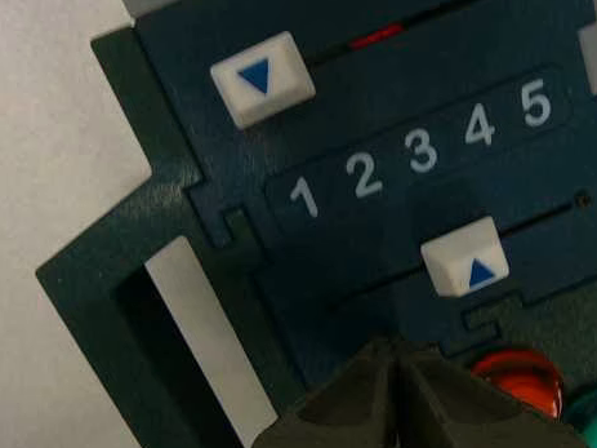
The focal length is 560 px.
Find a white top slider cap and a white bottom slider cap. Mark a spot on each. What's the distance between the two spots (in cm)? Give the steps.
White top slider cap: at (263, 81), depth: about 11.1 cm
White bottom slider cap: at (466, 257), depth: about 13.3 cm
Difference across the image: about 5.7 cm
Depth difference = 13.3 - 11.1 = 2.2 cm
Straight-line distance = sqrt(difference across the image^2 + depth difference^2) = sqrt(5.7^2 + 2.2^2) = 6.1 cm
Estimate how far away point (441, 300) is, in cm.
14.6
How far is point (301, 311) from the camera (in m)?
0.14
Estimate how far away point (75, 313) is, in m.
0.14
